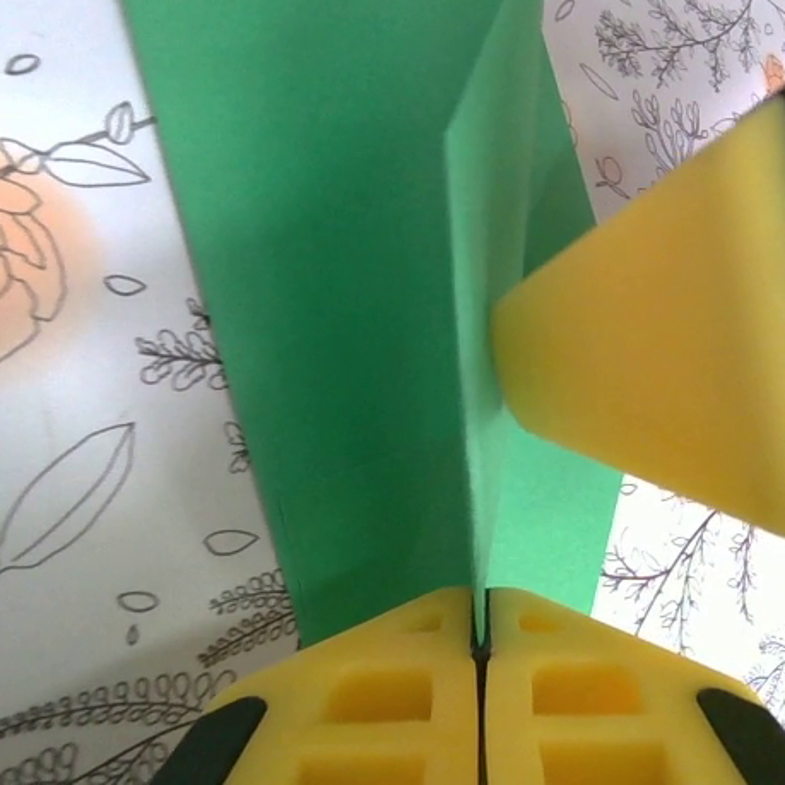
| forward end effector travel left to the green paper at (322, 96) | 4.3 cm |
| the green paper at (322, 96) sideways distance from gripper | left 2.5 cm |
